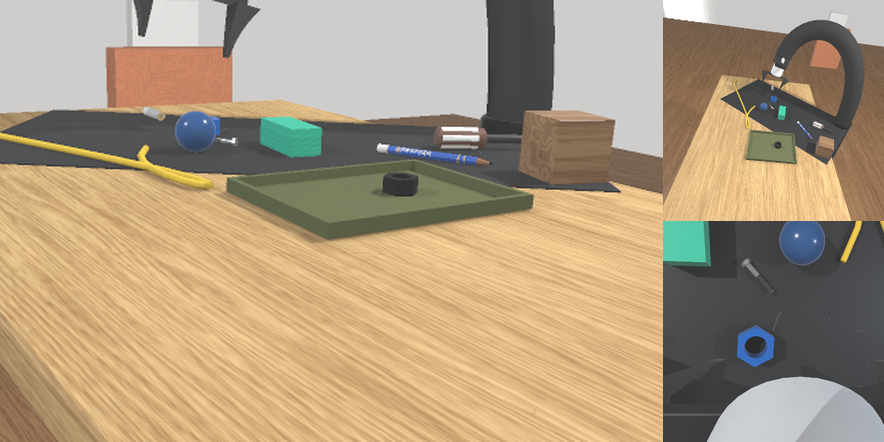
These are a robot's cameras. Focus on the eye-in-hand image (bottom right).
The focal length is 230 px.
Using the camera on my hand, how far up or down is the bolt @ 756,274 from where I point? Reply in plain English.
The gripper-frame vertical offset from the gripper line to the bolt @ 756,274 comes out to 46 mm up.
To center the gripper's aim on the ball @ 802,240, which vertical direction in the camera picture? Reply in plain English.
Judging by the wrist camera, the tool tip reaches alignment with the ball @ 802,240 by moving up.
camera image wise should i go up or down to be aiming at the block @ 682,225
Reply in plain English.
For pointing at the block @ 682,225, the required shift in the wrist image is up.
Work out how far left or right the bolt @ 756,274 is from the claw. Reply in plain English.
The arm's lateral step to align the jaws with the bolt @ 756,274 is 40 mm to the left.
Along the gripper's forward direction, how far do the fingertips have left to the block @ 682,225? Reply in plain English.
Moving straight along its axis, the tool tip reaches the level of the block @ 682,225 after 61 mm.
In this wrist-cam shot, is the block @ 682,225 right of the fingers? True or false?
false
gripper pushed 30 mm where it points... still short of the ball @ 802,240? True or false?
true
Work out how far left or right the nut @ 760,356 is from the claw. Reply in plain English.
In the left-right direction, the nut @ 760,356 is displaced from the claw by 38 mm to the left.
